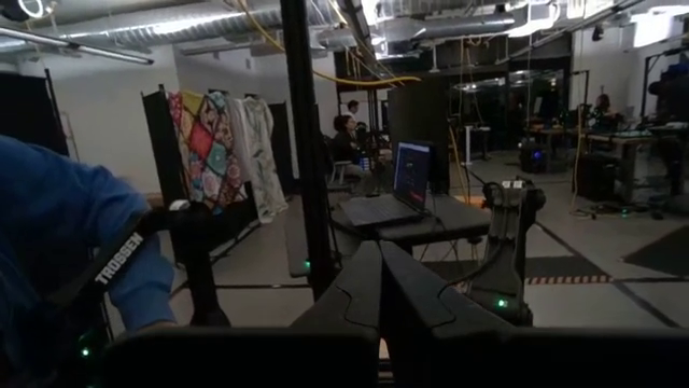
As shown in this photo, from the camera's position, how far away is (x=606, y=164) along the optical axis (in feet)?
13.817

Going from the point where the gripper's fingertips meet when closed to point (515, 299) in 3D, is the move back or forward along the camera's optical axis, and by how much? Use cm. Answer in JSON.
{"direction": "forward", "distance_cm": 31.0}

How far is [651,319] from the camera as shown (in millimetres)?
2166

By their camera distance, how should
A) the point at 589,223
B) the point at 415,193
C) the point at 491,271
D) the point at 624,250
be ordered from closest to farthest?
the point at 491,271 → the point at 415,193 → the point at 624,250 → the point at 589,223

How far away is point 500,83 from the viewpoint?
5623mm

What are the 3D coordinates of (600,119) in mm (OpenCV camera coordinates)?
(3484, -1057, 4794)

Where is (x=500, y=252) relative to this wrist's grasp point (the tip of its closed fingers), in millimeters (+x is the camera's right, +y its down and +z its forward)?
(195, 58, 362)

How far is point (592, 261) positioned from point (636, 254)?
406mm

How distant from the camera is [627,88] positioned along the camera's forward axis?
16.106 ft

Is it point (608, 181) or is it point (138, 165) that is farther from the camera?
point (138, 165)

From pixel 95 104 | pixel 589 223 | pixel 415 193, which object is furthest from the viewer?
pixel 95 104

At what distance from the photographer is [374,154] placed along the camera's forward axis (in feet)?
15.237

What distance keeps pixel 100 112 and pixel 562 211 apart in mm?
6069

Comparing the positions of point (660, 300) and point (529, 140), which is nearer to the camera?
point (660, 300)

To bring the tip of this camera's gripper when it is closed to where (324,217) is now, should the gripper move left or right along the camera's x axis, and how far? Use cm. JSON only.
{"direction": "left", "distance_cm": 5.2}

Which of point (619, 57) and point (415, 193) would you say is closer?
point (415, 193)

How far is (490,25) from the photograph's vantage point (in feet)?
16.604

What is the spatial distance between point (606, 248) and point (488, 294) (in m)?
3.495

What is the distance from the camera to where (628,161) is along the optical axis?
4074 mm

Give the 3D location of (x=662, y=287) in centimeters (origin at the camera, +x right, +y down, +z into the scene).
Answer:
(225.3, 65.2, 248.8)

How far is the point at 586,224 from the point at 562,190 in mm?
1461

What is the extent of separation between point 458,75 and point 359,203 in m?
4.954

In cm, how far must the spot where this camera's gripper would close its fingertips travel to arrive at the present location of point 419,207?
124.1

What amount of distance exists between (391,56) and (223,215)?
3.784 m

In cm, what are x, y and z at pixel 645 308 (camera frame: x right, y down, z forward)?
(194.1, 73.5, 226.5)

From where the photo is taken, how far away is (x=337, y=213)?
154.2 centimetres

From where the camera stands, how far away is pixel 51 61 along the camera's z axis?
14.811 feet
